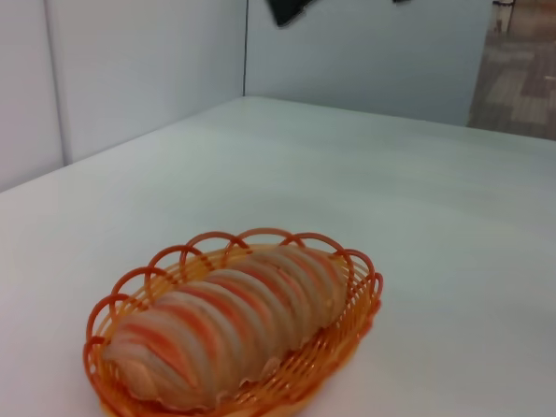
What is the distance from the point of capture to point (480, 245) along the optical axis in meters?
0.471

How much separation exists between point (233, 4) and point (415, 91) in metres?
0.311

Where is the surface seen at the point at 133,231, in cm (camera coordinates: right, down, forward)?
(-11.6, 1.8, 45.7)

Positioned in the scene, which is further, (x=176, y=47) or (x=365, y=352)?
(x=176, y=47)

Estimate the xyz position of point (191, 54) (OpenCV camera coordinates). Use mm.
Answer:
(-115, -204, 758)

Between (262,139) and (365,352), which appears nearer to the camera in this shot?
(365,352)

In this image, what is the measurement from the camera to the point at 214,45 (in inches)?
31.93

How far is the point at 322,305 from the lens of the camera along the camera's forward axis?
1.032ft

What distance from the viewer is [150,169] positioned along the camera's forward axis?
0.586 meters

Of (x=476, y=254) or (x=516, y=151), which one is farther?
(x=516, y=151)

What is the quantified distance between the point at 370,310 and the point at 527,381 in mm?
94

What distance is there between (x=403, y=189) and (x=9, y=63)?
383mm

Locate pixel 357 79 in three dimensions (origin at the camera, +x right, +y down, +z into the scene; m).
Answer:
(0.125, -0.205, 0.905)

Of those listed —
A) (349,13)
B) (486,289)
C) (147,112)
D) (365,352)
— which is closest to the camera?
(365,352)

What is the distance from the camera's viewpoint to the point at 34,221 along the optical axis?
46.3 centimetres

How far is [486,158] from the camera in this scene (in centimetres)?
68.4

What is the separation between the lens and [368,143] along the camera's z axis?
714mm

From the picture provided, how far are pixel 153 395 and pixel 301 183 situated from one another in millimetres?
353

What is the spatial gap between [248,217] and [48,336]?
207 mm

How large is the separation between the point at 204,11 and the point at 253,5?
0.450 feet

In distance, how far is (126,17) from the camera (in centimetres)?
62.6

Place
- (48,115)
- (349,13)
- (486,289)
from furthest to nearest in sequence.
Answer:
1. (349,13)
2. (48,115)
3. (486,289)

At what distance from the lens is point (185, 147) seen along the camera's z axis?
0.661 metres
